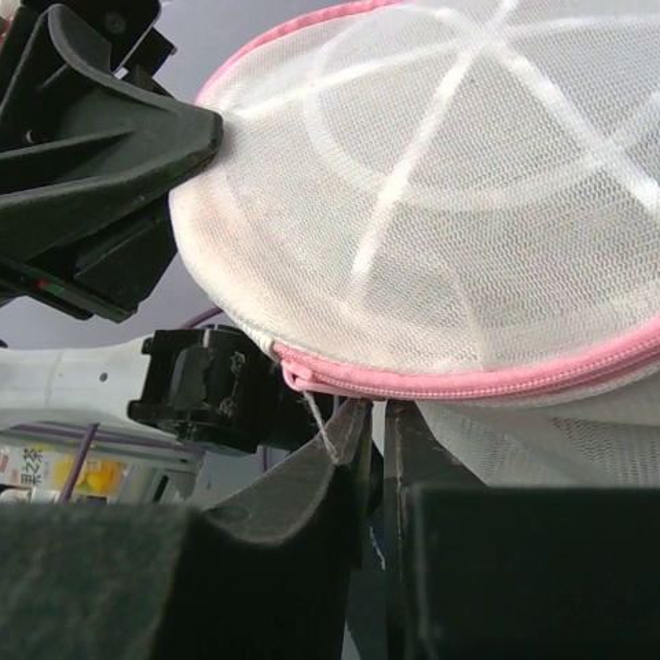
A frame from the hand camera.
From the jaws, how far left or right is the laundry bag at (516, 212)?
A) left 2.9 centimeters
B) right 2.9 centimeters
B)
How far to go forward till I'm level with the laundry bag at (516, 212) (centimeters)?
0.9 centimeters
